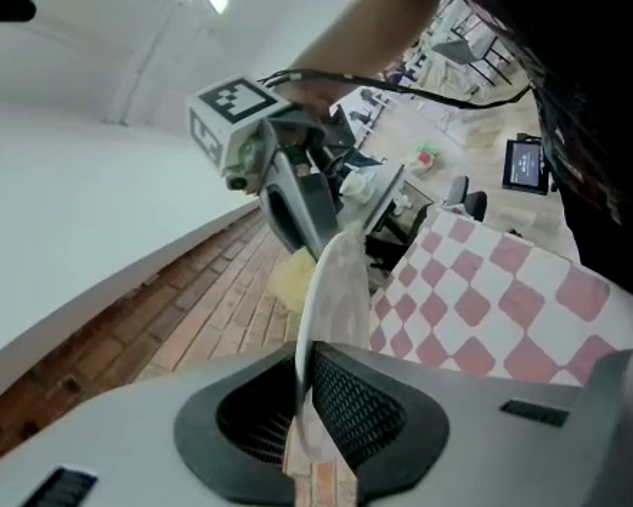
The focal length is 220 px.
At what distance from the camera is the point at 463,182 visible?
0.781m

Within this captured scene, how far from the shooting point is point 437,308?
50.3 centimetres

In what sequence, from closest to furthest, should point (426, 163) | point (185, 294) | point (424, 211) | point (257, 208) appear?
1. point (185, 294)
2. point (424, 211)
3. point (257, 208)
4. point (426, 163)

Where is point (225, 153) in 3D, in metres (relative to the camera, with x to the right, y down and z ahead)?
(-0.079, -0.086, 0.167)

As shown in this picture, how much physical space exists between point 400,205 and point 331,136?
2466mm

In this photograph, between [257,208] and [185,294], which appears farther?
[257,208]

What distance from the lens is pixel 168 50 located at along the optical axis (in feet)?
4.392

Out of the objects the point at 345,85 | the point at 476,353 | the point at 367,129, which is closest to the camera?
the point at 345,85

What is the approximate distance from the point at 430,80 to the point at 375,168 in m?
1.877

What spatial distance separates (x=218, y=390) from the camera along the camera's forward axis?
0.067m

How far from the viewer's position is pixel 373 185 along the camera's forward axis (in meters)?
1.519

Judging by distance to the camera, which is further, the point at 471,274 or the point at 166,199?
the point at 166,199

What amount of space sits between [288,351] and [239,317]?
61.6 cm

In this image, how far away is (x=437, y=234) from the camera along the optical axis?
634 millimetres

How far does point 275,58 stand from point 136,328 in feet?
10.814

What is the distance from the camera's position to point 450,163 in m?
1.997

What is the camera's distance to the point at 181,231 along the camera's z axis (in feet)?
1.966

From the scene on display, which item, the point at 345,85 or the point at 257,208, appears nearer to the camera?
the point at 345,85

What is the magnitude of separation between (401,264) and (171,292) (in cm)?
75.0

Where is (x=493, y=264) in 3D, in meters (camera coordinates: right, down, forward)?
(0.384, 0.030, 0.405)

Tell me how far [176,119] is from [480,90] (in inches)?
152.80

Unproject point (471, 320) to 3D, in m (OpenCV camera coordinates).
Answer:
(0.324, 0.143, 0.398)

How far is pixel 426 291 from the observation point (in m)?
0.569
